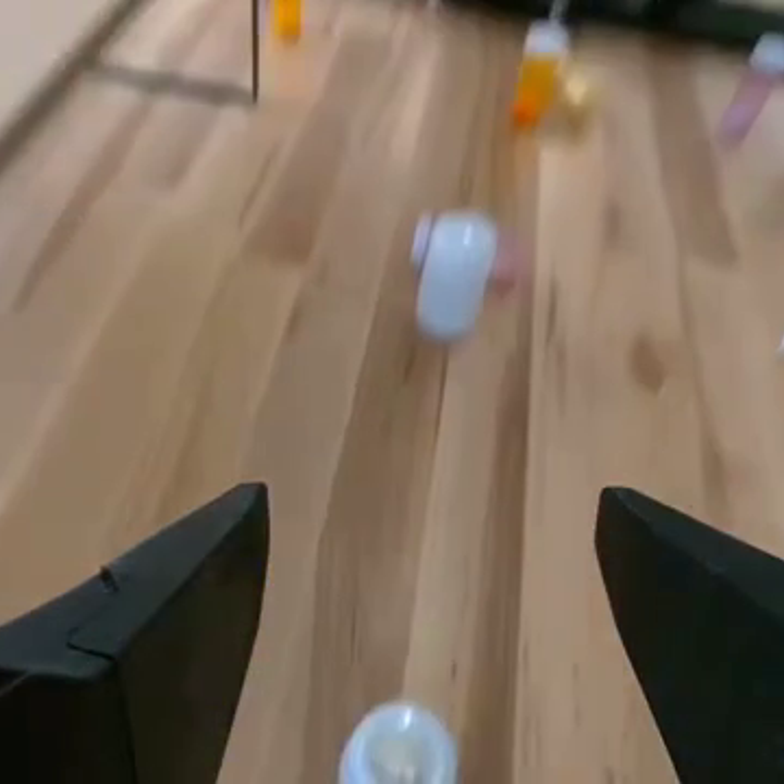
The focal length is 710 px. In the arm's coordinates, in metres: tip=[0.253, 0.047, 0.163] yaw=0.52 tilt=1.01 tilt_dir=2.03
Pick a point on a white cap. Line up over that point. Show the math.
White cap: pixel (397, 748)
Spot straight below the gripper: (365, 759)
Gap right in the image ≈ 0.011 m
Gap up in the image ≈ 0.004 m
Image right, in the arm's axes = (cos(yaw), sin(yaw)) = (cos(0.52), sin(0.52)) = (0.868, 0.497)
Image up, in the arm's axes = (-sin(yaw), cos(yaw)) = (-0.497, 0.868)
Move = gap right × image right + gap up × image up = 0.011 × (0.868, 0.497) + 0.004 × (-0.497, 0.868) = (0.008, 0.009) m
Target = tip + move = (0.253, 0.047) + (0.008, 0.009) = (0.261, 0.056) m
Distance to move = √(0.008² + 0.009²) = 0.012 m
Lined up before the move (within 0.02 m)? 0.012 < 0.02, so yes
